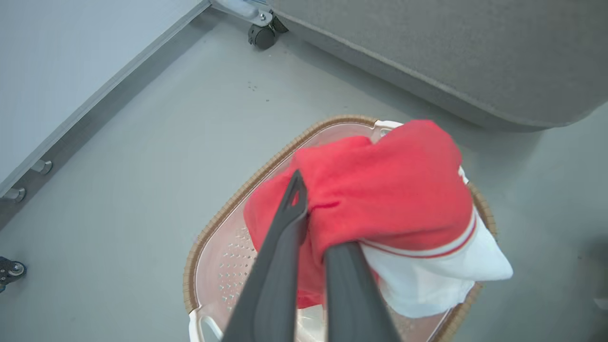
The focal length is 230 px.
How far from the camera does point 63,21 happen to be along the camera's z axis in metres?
0.393

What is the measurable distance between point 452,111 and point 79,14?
0.691 m

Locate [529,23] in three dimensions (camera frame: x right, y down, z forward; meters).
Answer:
(0.213, -0.134, 0.206)

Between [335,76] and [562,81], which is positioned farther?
[335,76]

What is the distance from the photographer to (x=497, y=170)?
38.2cm

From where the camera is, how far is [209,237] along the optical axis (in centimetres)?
25.7

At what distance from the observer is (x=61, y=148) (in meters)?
0.551

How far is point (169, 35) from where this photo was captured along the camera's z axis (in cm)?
55.1

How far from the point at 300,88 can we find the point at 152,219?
0.398 meters

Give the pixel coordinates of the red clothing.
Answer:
(390, 190)

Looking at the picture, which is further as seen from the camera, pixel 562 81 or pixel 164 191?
pixel 164 191

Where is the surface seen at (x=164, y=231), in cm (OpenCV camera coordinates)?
(-26.0, 12.5, 42.9)

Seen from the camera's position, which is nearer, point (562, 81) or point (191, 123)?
point (562, 81)

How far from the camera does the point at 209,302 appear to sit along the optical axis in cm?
24.1

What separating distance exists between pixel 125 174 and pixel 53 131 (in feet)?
0.583

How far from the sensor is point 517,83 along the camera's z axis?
10.01 inches

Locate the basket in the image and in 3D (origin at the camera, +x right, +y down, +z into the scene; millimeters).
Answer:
[228,211], at (-87, 54, 266)

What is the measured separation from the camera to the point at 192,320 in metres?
0.215

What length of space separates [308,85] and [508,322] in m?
0.516
